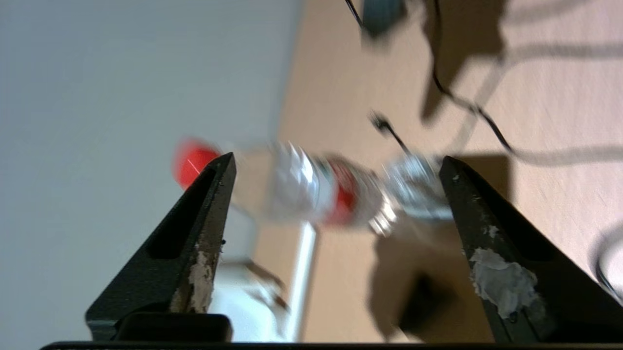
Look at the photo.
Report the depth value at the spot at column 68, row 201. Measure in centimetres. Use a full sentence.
Seen from the camera, the spot at column 68, row 201 lies at a depth of 34.5 centimetres.
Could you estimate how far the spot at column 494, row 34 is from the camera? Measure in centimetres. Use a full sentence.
The camera's distance to the spot at column 494, row 34 comes out to 29.6 centimetres.
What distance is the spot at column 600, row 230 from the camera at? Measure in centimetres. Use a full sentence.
The picture puts the spot at column 600, row 230 at a depth of 21.9 centimetres.
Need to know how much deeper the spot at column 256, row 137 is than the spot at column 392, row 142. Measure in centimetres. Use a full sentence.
From the camera, the spot at column 256, row 137 is more distant than the spot at column 392, row 142 by 14.6 centimetres.
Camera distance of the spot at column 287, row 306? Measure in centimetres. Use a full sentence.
The range from the camera to the spot at column 287, row 306 is 42.4 centimetres.
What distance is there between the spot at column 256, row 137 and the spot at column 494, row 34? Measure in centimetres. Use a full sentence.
The actual distance between the spot at column 256, row 137 and the spot at column 494, row 34 is close to 33.7 centimetres.
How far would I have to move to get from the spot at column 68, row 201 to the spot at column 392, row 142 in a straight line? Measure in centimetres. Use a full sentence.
The distance from the spot at column 68, row 201 to the spot at column 392, row 142 is 36.0 centimetres.
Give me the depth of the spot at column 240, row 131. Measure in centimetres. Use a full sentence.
The spot at column 240, row 131 is at a depth of 48.1 centimetres.
